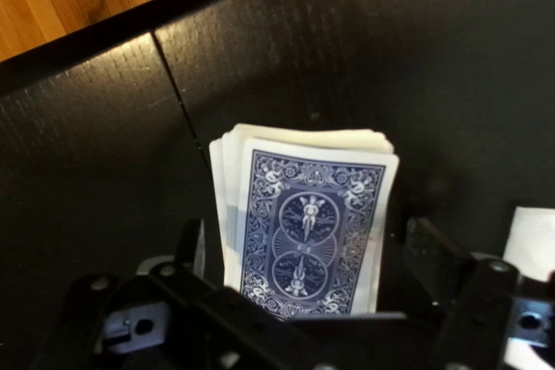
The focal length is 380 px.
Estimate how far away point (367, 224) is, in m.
0.169
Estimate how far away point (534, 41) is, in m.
0.134
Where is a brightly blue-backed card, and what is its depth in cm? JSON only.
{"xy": [315, 190], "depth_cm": 16.8}
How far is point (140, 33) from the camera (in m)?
0.161
